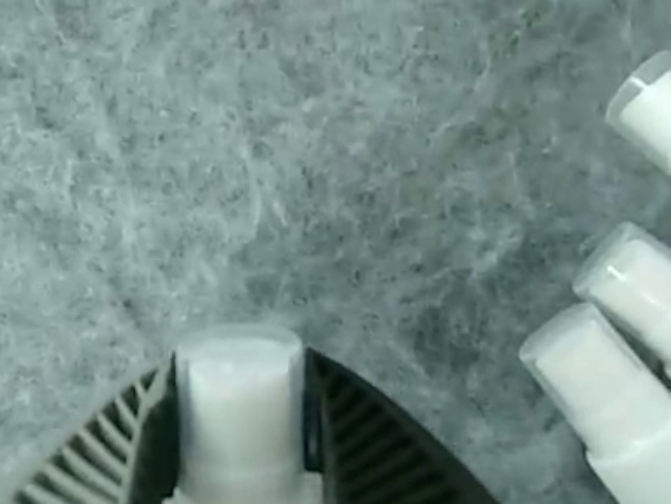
If I'm looking through this camera, how far away is point (436, 306)? (Unit: cm) Digits only.
16.1

If I'm looking through this camera, how far away is point (132, 64)? (Unit: cm) Digits only.
16.1

If I'm looking through this camera, how far away is point (65, 162)? (Unit: cm) Digits only.
16.0

